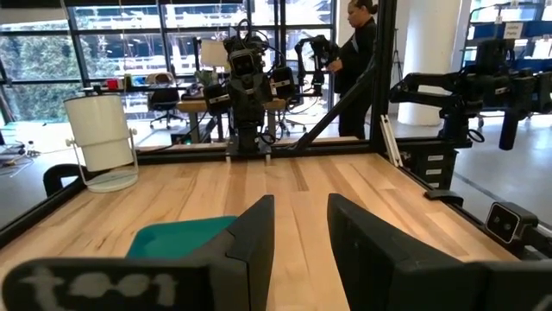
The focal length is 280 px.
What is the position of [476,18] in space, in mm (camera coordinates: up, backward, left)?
(1879, -3713, -2673)

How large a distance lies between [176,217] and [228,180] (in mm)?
175

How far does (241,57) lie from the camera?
0.589 meters

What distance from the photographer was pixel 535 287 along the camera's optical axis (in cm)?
3.7

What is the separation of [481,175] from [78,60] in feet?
17.763

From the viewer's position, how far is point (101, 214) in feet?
1.658

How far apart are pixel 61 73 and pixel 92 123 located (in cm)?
473.3

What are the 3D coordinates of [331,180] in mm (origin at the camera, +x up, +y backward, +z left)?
(-50, -621, -120)

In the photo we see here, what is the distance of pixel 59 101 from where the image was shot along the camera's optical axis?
13.920 ft

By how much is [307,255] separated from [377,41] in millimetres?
581

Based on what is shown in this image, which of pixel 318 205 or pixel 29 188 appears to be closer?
pixel 318 205

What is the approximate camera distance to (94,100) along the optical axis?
551 millimetres

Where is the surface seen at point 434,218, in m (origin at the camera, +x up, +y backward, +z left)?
(-0.099, -0.463, -0.261)

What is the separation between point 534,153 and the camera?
333.4 centimetres

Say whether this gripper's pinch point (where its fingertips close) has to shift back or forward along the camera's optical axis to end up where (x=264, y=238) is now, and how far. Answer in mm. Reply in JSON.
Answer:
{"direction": "back", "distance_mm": 35}

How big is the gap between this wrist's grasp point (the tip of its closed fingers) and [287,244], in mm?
315

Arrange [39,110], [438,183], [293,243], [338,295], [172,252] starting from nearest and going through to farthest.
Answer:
1. [338,295]
2. [172,252]
3. [293,243]
4. [438,183]
5. [39,110]

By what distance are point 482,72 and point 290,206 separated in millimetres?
606

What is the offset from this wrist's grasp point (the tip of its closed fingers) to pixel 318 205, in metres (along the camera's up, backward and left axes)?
(-0.067, -0.408, -0.066)

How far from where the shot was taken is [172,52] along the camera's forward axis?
4046 mm

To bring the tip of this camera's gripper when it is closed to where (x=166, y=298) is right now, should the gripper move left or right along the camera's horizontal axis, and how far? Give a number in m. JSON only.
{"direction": "left", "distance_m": 0.025}

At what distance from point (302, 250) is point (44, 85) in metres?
5.332

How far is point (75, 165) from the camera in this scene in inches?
24.39

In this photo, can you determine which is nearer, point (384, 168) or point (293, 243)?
point (293, 243)

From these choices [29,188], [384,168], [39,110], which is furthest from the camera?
[39,110]

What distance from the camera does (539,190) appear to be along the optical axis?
2.464 m

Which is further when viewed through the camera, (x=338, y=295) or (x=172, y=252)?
(x=172, y=252)
